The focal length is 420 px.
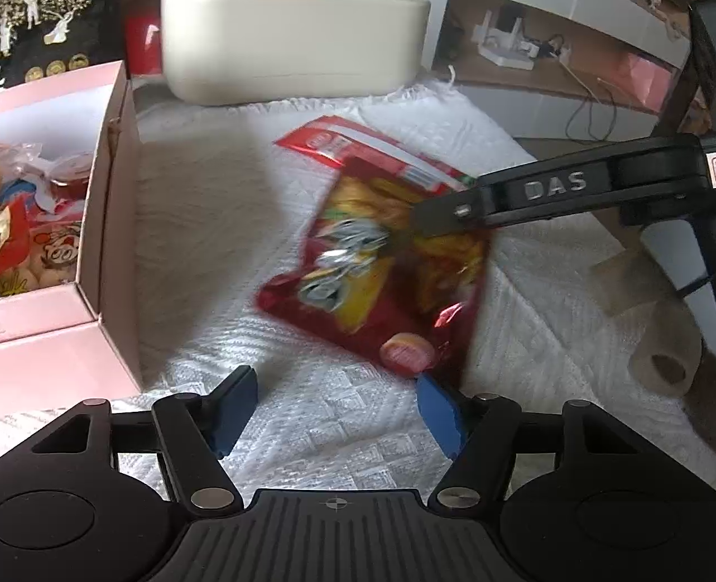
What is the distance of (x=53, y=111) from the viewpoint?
0.201 m

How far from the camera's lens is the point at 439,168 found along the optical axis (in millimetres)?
275

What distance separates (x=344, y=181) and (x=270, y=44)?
13.7 cm

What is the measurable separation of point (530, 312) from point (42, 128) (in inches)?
12.85

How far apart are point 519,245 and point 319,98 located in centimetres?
21.2

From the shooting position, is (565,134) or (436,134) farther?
(565,134)

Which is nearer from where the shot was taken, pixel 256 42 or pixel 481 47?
pixel 256 42

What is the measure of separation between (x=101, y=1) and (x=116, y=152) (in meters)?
0.182

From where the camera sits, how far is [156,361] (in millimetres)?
160

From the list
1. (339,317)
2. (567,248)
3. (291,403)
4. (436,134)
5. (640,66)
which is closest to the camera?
(291,403)

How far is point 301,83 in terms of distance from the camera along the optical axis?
0.315 m

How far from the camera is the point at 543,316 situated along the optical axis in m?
0.211

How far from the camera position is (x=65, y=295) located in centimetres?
9.8

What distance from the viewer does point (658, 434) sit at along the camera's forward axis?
0.530 feet

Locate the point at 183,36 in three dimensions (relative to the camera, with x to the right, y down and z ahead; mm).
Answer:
(-130, -194, 255)

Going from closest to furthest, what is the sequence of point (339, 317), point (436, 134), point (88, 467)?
point (88, 467)
point (339, 317)
point (436, 134)

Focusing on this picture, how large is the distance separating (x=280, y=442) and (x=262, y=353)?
4.1 cm

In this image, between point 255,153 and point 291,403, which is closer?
point 291,403

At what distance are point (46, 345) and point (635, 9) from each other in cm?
206.0

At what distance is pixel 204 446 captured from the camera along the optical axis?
7.6cm

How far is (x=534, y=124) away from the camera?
4.845 ft

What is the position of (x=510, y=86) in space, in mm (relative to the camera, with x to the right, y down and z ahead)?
(560, -730, 1306)

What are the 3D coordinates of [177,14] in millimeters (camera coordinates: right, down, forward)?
(-133, -208, 241)
